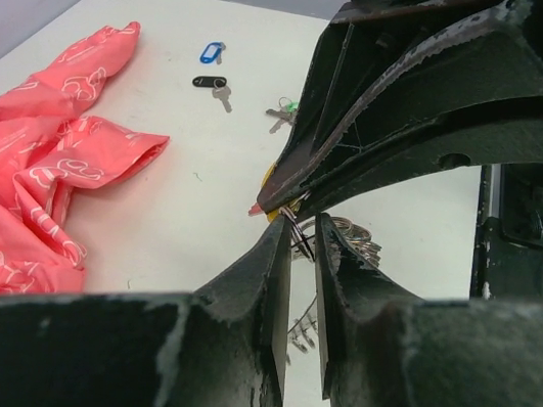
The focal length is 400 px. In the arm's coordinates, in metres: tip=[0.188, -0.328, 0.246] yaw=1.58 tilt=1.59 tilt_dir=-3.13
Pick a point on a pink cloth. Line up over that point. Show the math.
Pink cloth: at (43, 134)
Going straight down, the gripper lands at: (301, 220)
Gap right in the image ≈ -0.286 m
Gap up in the image ≈ 0.226 m
Image right, in the arm's axes = (cos(yaw), sin(yaw)) = (cos(1.58), sin(1.58)) = (-0.009, 1.000)
Image up, in the arm's axes = (-sin(yaw), cos(yaw)) = (-1.000, -0.009)
Move = gap right × image right + gap up × image up = -0.286 × (-0.009, 1.000) + 0.226 × (-1.000, -0.009) = (-0.223, -0.288) m
Target = tip + move = (0.188, -0.328) + (-0.223, -0.288) = (-0.035, -0.616) m
Length of the move = √((-0.223)² + (-0.288)²) = 0.364 m
Already lined up (within 0.02 m)? 0.364 ≥ 0.02, so no
